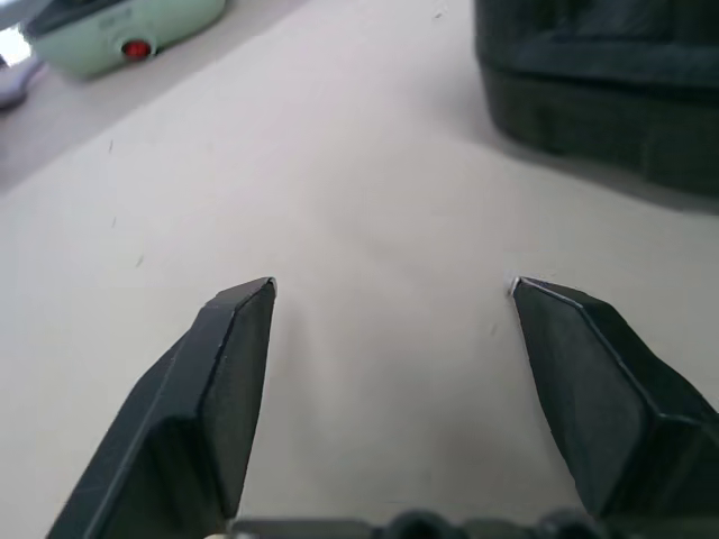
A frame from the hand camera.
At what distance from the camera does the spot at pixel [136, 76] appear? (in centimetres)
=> The depth is 32.6 centimetres.
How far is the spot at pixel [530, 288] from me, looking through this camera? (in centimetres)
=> That's 9.5 centimetres.
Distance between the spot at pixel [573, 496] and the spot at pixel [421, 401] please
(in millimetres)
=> Close to 30 millimetres.
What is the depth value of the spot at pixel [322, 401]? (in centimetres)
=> The depth is 8.9 centimetres.
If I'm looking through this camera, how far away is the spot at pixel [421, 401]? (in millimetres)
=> Depth: 87 millimetres.
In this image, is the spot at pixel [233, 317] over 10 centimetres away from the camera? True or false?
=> False
